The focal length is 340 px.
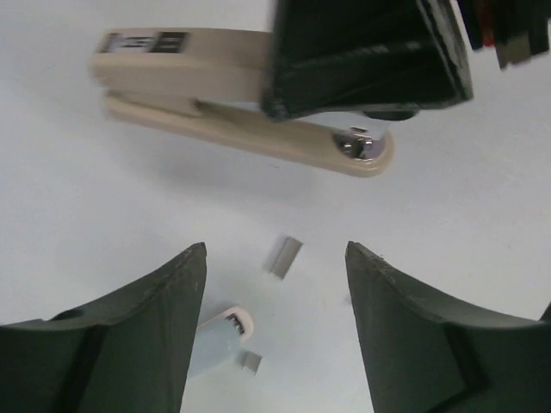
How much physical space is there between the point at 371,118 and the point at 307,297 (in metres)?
0.178

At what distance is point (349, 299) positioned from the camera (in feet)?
0.896

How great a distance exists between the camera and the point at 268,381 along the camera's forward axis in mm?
285

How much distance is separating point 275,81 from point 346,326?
0.709ft

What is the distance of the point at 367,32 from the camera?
0.311ft

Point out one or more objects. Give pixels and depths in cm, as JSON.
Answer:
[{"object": "stapler", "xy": [215, 95], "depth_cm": 14.3}, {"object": "short staple strip", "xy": [282, 255], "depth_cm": 28.3}]

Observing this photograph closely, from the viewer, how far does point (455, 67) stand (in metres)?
0.095

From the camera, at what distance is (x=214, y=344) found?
0.811ft

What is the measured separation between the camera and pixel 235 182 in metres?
0.291

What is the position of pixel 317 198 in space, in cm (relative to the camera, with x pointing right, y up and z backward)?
(3.2, 0.9, -27.8)

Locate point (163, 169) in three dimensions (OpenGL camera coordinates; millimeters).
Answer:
(-104, 36, -303)

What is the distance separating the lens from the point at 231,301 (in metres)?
0.292

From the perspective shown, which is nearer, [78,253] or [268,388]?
[268,388]

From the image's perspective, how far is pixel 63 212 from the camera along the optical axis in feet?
1.059

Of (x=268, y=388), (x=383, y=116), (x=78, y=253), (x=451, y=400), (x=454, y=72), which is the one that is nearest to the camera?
(x=451, y=400)

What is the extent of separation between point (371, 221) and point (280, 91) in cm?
17.2

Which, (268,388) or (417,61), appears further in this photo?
(268,388)

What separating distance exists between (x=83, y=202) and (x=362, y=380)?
0.297 m
